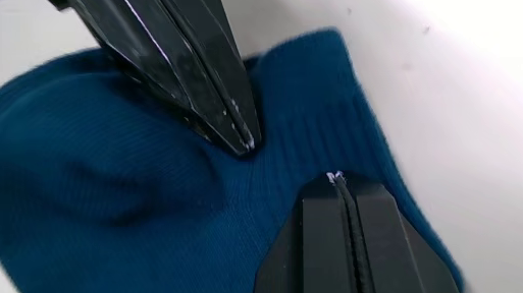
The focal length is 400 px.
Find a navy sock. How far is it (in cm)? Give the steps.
Pixel: (133, 232)
Endpoints: (15, 283), (375, 122)
Apparent span = sqrt((375 - 15)**2 + (283 - 122)**2) = 394 px
Physical span ~ 9.2 cm
Distance from the camera = focal length * physical span / apparent span = 400 * 9.2 / 394 = 9.3 cm
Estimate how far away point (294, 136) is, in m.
0.108
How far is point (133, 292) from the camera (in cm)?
9.0
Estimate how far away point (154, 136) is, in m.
0.101
